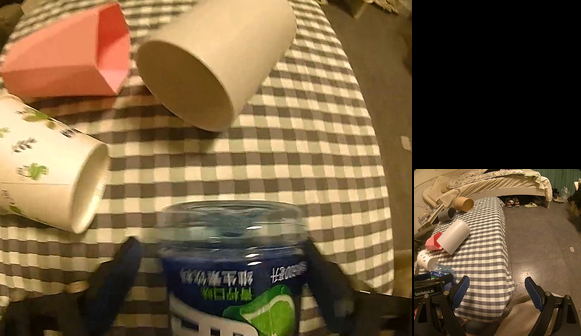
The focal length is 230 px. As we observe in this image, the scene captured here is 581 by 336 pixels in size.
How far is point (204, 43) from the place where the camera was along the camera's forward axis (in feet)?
0.31

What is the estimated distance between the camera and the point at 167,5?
0.19 meters

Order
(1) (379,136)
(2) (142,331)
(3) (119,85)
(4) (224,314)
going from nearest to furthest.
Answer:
(4) (224,314)
(2) (142,331)
(3) (119,85)
(1) (379,136)

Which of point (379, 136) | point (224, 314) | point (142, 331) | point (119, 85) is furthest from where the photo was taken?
point (379, 136)

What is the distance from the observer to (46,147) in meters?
0.09

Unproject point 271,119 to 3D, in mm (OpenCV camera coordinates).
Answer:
(47, -35, 162)

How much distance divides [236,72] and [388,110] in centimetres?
112.9

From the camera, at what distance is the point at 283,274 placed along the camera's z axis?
75 millimetres

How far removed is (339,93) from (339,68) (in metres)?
0.04

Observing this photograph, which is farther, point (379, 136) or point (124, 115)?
point (379, 136)

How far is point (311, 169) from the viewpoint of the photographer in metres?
0.15

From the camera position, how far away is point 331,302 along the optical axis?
2.55 inches

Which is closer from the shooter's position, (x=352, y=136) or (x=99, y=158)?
(x=99, y=158)

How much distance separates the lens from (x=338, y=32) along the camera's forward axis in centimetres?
93.5

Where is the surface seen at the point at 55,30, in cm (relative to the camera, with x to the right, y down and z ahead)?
(-9.8, -8.8, 10.5)

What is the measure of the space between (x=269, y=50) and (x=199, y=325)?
141 millimetres

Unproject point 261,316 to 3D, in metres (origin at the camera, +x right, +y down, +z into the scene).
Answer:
(0.019, 0.052, 0.068)

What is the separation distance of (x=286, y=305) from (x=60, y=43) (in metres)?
0.18

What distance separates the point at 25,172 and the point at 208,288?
94 millimetres

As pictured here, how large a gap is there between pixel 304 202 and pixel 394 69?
4.730ft

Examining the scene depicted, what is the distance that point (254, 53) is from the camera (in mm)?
109

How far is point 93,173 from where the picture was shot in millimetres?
122

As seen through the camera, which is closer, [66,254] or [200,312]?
[200,312]
